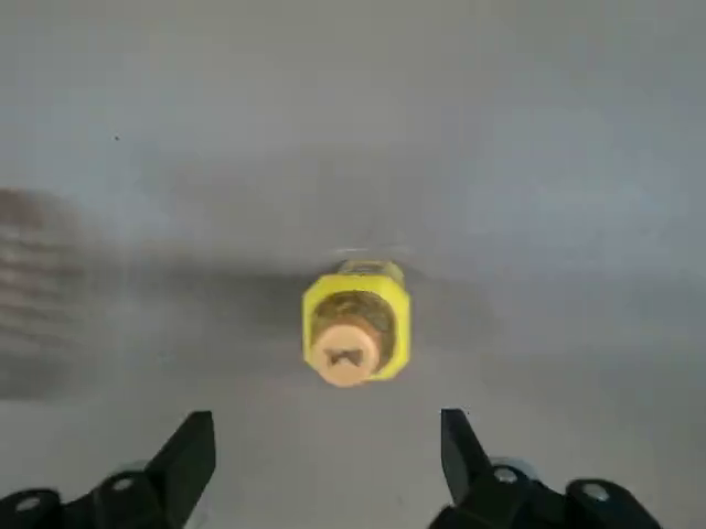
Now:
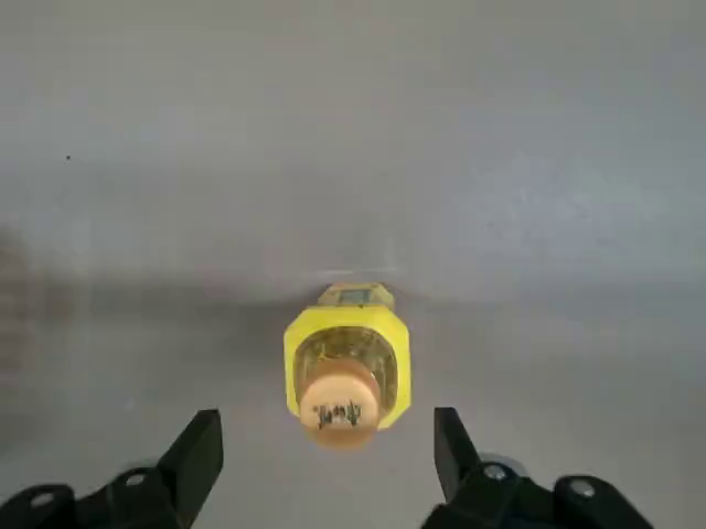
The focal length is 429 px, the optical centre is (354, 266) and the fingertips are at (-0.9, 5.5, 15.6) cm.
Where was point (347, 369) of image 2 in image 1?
[354, 324]
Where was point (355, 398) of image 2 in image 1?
[360, 345]
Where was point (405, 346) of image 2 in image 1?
[406, 311]
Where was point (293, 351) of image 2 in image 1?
[310, 309]
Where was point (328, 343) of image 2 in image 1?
[339, 304]
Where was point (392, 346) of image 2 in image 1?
[394, 310]
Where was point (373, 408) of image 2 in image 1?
[374, 353]
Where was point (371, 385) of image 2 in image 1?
[372, 336]
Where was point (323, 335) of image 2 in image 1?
[336, 297]
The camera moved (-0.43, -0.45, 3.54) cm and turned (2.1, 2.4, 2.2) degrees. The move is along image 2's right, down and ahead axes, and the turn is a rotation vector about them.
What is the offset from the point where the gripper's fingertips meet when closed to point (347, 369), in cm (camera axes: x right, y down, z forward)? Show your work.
Match in image 1: (354, 324)
Lens distortion: small
With the camera's turn undone = (354, 324) rotated by (-2.1, -2.4, -2.2) degrees = (339, 340)
Disparity in y = 340 − 369 = -29 px
Pixels from centre = 340 − 266 = 74 px
Depth = (focal length × move down − pixels from centre × move ahead) / disparity = (429 × (-0.45) − 74 × 3.54) / (-29) = (-193.05 − 261.96) / (-29) = -455.01 / (-29) = 15.7 cm
Right of the camera = (x − centre x) × depth / focal length = (347 − 354) × 15.7 / 429 = -0.3 cm
Down from the camera = (y − centre y) × depth / focal length = (369 − 266) × 15.7 / 429 = 3.8 cm
From the fingertips = (right, down, depth) − fingertips = (-0.3, 3.8, 15.7) − (-0.9, 5.5, 15.6) = (0.6, -1.7, 0.1) cm
Between the fingers? maybe
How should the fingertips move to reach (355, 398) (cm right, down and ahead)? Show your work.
Match in image 1: (360, 345)
Lens distortion: small
With the camera's turn undone = (360, 345) rotated by (-2.1, -2.4, -2.2) degrees = (345, 361)
Disparity in y = 361 − 398 = -37 px
Pixels from centre = 361 − 266 = 95 px
Depth = (focal length × move down − pixels from centre × move ahead) / disparity = (429 × (-0.45) − 95 × 3.54) / (-37) = (-193.05 − 336.3) / (-37) = -529.35 / (-37) = 14.3 cm
Right of the camera = (x − centre x) × depth / focal length = (355 − 354) × 14.3 / 429 = 0.0 cm
Down from the camera = (y − centre y) × depth / focal length = (398 − 266) × 14.3 / 429 = 4.4 cm
From the fingertips = (right, down, depth) − fingertips = (0.0, 4.4, 14.3) − (-0.9, 5.5, 15.6) = (0.9, -1.1, -1.3) cm
Between the fingers? maybe
